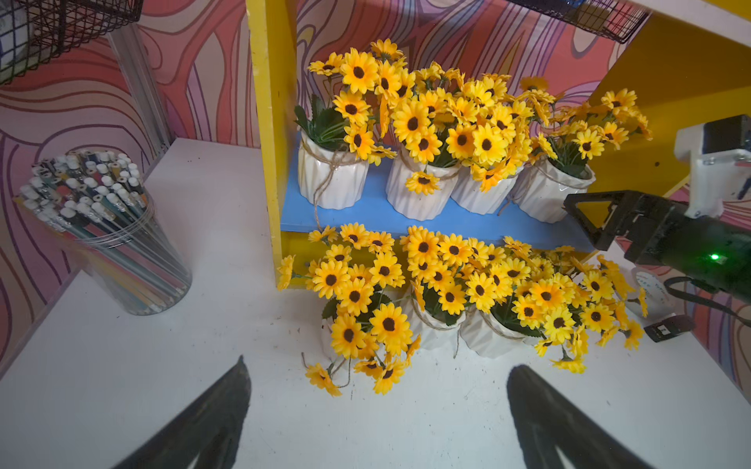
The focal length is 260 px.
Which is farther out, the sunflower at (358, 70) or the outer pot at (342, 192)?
outer pot

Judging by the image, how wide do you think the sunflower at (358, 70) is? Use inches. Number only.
1.3

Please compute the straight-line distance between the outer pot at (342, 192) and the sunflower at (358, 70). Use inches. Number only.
5.1

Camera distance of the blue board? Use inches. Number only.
14.1

